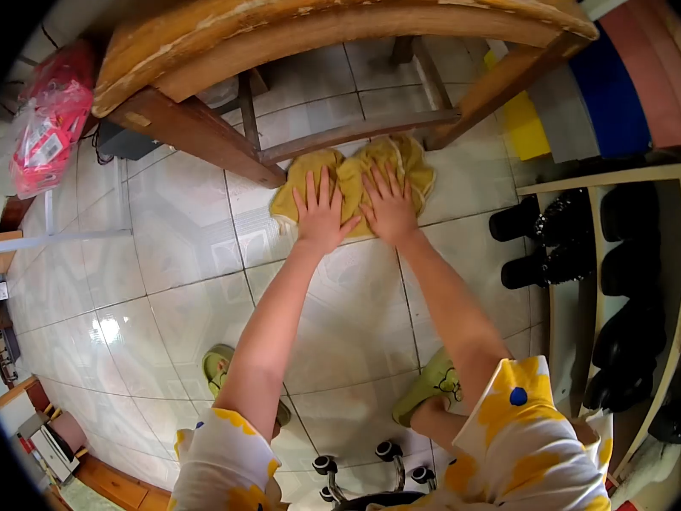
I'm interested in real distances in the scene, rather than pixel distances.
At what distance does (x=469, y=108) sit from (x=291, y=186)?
335 mm

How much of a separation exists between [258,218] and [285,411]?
43.8cm

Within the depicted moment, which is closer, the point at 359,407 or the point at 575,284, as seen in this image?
the point at 575,284

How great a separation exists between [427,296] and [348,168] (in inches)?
9.65

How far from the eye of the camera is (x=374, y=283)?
0.501 meters

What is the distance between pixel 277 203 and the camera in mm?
473

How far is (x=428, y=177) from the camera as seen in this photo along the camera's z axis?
46.9 centimetres

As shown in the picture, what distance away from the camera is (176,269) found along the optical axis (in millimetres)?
510

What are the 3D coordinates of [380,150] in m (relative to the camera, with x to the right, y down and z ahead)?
(0.071, -0.194, 0.455)

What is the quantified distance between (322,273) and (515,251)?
1.387 ft

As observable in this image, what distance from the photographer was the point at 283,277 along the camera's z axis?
34.8cm

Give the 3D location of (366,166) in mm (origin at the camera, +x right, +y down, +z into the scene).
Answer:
(44, -161, 453)

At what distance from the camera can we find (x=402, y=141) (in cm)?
45.6

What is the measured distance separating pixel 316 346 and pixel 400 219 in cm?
30.3

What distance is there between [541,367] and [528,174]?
1.554 feet

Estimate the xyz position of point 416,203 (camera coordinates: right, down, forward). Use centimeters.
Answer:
(14.1, -9.8, 47.2)

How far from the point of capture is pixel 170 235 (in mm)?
499

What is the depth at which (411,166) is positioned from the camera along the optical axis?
18.32 inches

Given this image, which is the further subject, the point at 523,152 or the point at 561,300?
the point at 523,152

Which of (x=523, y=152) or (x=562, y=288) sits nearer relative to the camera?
(x=562, y=288)

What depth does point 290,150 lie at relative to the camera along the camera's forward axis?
31.0 centimetres
